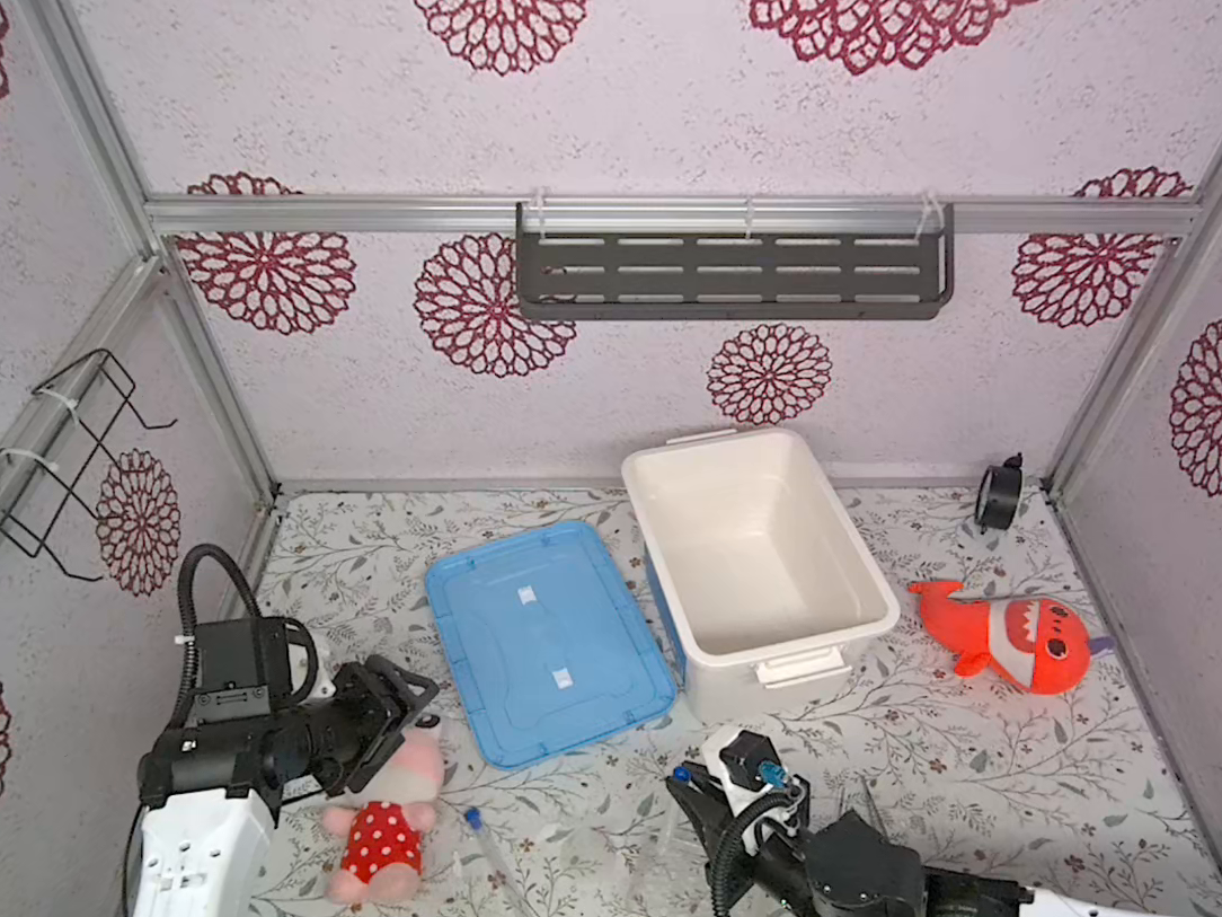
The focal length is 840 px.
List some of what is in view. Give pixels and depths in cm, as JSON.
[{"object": "white plastic storage bin", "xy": [762, 572], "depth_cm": 115.1}, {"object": "blue plastic bin lid", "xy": [546, 652], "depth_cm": 106.6}, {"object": "aluminium frame post", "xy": [1138, 378], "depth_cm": 110.5}]
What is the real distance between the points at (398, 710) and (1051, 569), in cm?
89.9
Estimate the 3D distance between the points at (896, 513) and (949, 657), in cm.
25.0
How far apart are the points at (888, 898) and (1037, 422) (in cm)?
90.9
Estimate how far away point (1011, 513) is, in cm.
112.8
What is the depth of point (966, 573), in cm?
114.2
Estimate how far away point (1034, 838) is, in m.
0.900
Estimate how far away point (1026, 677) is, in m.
0.960
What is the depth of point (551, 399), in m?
1.174
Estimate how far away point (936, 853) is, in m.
0.895
